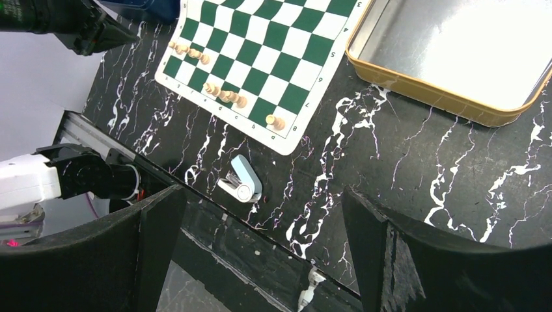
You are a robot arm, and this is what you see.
From the fingertips, the distance to the board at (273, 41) comes to 338 millimetres.
